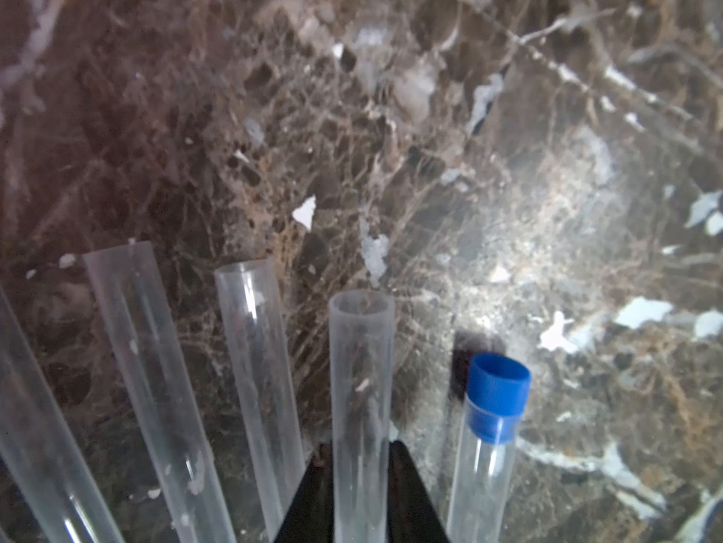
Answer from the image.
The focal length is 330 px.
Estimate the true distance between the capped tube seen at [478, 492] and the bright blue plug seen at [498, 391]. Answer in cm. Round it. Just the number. 4
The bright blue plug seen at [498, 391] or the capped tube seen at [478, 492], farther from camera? capped tube
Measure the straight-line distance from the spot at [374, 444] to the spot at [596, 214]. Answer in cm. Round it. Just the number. 9
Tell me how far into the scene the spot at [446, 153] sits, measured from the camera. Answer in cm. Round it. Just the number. 9
